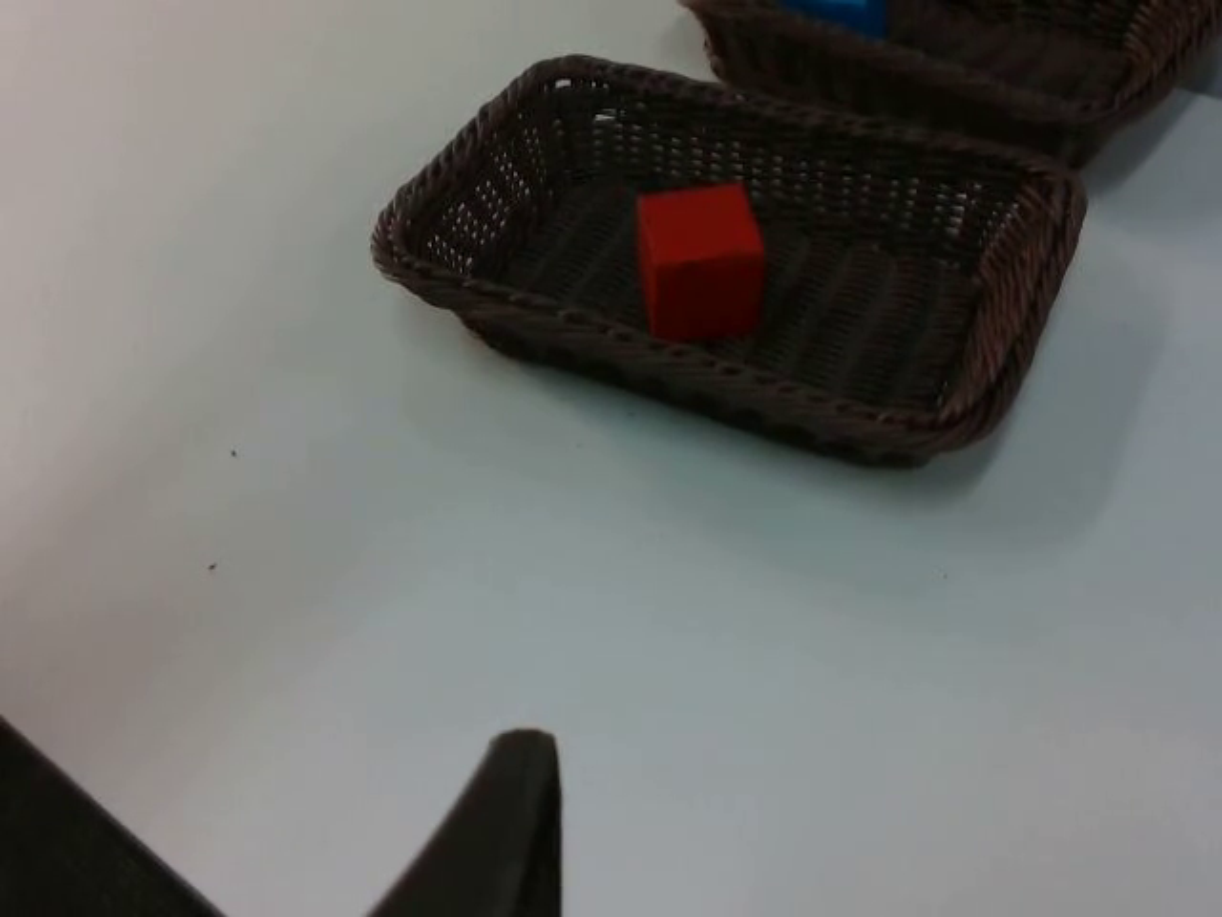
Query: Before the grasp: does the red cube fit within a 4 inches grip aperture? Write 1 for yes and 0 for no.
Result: 1
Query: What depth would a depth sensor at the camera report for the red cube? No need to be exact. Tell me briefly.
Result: About 20 inches from the camera.
